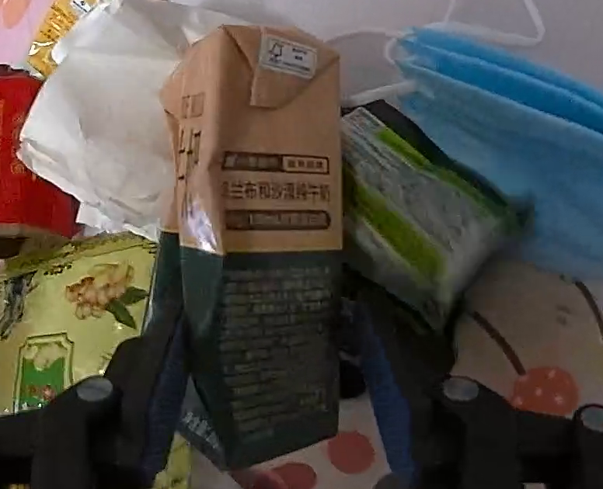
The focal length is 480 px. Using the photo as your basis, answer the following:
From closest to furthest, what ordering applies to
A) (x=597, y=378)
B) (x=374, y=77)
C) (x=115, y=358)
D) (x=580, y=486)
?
(x=580, y=486) < (x=115, y=358) < (x=597, y=378) < (x=374, y=77)

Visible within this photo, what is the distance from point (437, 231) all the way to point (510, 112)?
3.2 centimetres

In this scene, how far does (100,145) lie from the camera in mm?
129

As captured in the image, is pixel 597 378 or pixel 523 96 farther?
pixel 597 378

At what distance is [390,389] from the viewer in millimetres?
88

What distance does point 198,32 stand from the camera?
0.135 meters

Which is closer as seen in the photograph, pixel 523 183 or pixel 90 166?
pixel 523 183

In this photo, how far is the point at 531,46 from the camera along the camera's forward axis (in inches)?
5.21

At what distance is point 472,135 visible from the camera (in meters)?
0.112

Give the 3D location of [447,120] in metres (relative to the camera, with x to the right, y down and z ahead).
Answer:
(0.038, -0.031, 0.116)

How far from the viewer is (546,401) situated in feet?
0.390

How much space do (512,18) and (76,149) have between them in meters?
0.148

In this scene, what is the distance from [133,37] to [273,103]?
6.2 centimetres

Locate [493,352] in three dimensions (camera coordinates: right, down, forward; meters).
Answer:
(0.055, 0.033, 0.127)

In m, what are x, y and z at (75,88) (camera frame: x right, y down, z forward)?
(-0.071, -0.047, 0.131)

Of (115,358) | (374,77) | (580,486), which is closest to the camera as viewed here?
(580,486)

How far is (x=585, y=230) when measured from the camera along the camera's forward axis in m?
0.101

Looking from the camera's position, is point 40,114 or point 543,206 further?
point 40,114

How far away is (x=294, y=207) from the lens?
106 mm

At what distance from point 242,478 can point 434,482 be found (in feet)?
0.332

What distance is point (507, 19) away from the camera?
136mm

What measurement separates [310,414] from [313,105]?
7.4 cm
